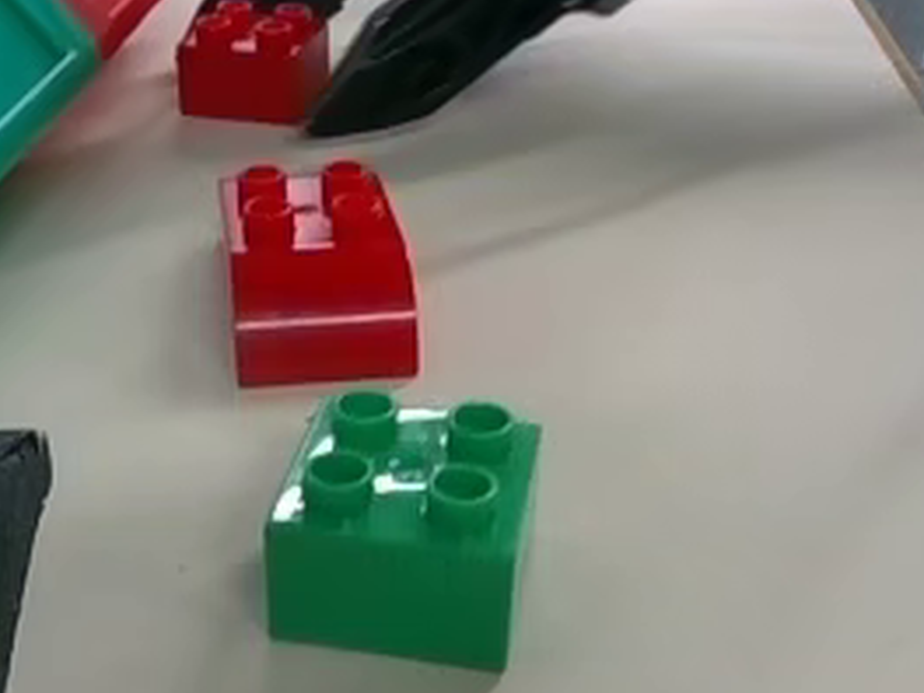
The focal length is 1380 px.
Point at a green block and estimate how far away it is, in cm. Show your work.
Location: (404, 502)
Endpoints: (276, 504), (521, 541)
Size in the image = √((521 − 276)² + (541 − 504)²) = 248 px
True size ≈ 3.2 cm
Depth = focal length × true size / size in the image = 1380 × 3.2 / 248 = 17.8 cm
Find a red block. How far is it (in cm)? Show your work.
Location: (313, 239)
Endpoints: (230, 279), (408, 267)
Size in the image = √((408 − 230)² + (279 − 267)²) = 178 px
True size ≈ 3.2 cm
Depth = focal length × true size / size in the image = 1380 × 3.2 / 178 = 24.8 cm
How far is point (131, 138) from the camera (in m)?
0.341
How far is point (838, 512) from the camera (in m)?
0.212
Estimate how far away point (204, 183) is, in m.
0.317
